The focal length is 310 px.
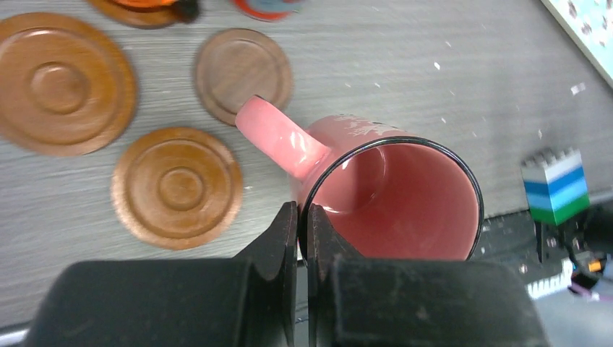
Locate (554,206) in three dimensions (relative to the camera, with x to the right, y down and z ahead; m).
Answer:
(0.312, 0.040, 0.389)

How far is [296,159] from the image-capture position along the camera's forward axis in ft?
0.458

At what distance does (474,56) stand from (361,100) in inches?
6.25

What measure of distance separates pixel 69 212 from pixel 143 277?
0.954ft

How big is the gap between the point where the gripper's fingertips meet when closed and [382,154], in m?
0.074

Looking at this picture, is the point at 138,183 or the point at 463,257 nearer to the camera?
the point at 463,257

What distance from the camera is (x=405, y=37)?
33.8 centimetres

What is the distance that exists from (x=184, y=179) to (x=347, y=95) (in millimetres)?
180

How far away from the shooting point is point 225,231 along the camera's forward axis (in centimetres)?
29.9

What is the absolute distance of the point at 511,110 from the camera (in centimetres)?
39.3

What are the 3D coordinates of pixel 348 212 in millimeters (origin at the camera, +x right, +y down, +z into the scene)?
(27, 24, 202)

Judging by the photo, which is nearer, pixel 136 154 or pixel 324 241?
pixel 324 241

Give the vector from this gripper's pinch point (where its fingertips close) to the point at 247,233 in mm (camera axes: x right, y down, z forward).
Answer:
(-55, 39, 157)

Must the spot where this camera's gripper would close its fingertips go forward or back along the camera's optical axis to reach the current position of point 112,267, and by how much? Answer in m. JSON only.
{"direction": "back", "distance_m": 0.116}

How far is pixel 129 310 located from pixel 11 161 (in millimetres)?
304

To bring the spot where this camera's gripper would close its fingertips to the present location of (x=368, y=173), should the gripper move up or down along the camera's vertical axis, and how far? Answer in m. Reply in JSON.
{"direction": "up", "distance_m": 0.019}

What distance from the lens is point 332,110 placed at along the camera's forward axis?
32.1 cm

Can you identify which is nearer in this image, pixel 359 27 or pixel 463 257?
pixel 463 257

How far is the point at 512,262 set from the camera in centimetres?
41.3

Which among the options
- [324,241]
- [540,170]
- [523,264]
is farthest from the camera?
[523,264]

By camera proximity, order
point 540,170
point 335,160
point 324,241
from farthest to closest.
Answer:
point 540,170, point 335,160, point 324,241

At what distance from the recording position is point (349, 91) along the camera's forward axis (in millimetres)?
324

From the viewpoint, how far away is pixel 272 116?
0.139 metres

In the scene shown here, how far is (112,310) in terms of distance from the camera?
31 millimetres

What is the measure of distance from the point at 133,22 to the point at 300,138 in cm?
20.9

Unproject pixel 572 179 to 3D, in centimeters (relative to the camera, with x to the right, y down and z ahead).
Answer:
(33.8, 0.7, 39.3)

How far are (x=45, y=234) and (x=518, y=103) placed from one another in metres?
0.526
